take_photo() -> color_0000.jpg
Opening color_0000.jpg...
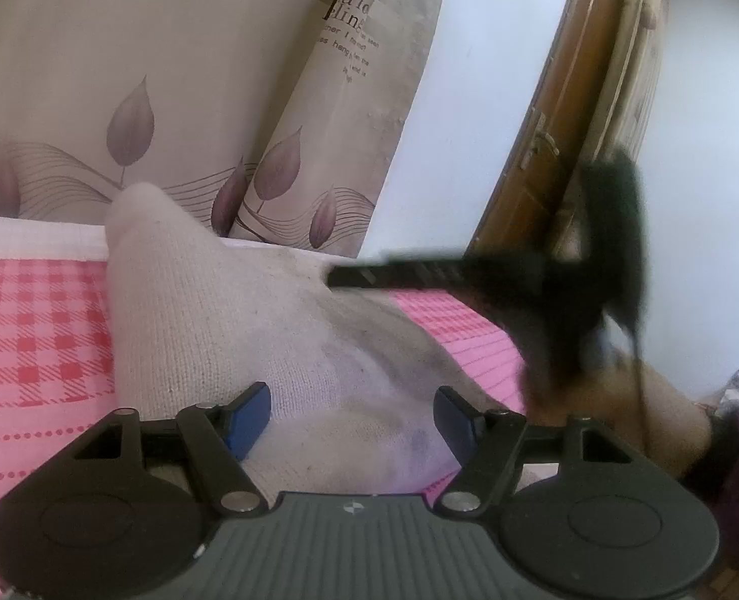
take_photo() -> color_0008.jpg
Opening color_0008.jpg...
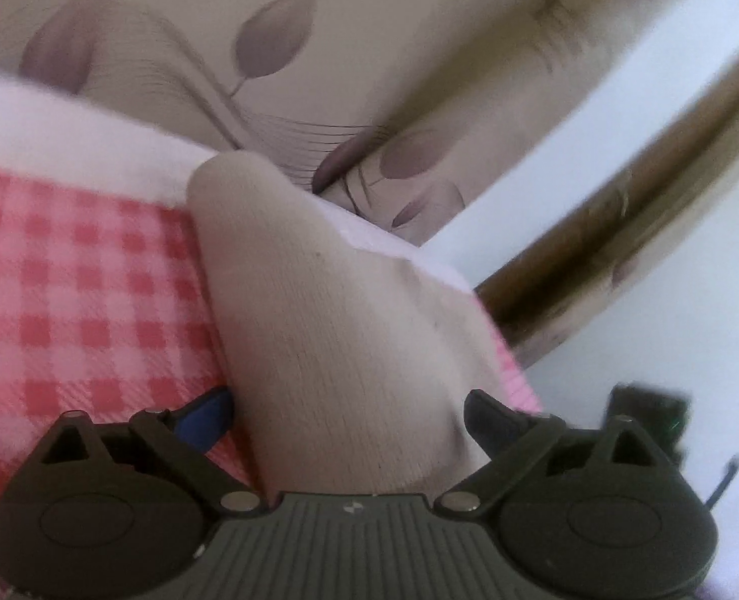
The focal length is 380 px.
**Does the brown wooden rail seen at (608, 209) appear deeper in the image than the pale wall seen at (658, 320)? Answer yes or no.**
No.

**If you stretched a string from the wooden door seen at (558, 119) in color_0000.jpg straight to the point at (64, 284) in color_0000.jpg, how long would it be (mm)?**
Roughly 1169 millimeters.

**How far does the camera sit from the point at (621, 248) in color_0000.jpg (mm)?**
Roughly 157 millimeters.

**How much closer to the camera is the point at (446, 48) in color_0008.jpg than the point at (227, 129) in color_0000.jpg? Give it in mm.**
102 millimeters.

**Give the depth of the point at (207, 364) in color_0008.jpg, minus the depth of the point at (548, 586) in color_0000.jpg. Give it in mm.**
112 millimeters.

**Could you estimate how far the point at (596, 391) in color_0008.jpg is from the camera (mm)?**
Roughly 1339 millimeters.

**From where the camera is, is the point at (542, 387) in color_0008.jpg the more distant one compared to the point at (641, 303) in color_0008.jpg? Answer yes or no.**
Yes.

